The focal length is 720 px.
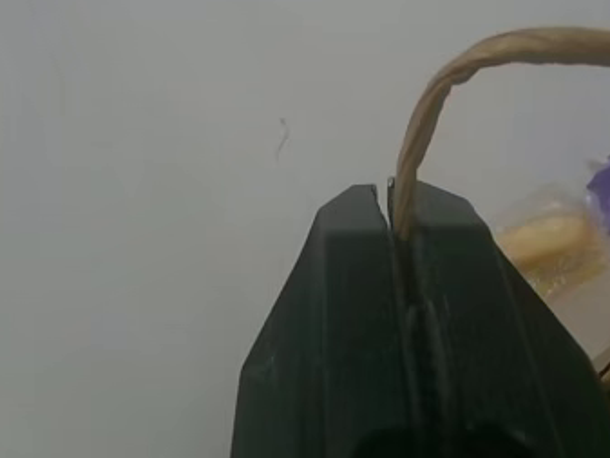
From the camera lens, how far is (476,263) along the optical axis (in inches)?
2.82

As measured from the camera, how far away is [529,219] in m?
0.644

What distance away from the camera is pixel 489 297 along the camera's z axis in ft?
0.224

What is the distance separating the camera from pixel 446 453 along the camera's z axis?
0.062 meters

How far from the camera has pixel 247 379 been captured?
0.229 feet

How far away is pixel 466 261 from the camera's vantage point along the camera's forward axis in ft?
0.235

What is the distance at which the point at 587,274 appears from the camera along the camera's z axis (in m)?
0.625
